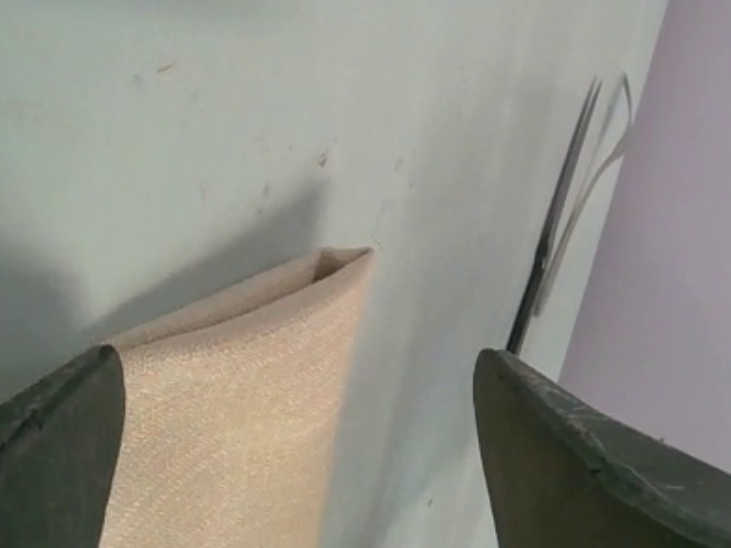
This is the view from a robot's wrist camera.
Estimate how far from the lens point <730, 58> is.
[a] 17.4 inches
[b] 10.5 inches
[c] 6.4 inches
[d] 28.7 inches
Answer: d
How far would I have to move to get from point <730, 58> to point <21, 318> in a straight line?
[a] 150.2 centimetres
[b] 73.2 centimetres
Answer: b
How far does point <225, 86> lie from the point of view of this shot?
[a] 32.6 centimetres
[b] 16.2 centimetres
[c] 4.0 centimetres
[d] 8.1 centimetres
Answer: b
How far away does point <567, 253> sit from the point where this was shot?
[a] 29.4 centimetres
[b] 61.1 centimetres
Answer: b
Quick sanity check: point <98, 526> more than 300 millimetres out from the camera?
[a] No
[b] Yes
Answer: a
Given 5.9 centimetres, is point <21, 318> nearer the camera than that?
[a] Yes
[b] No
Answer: b
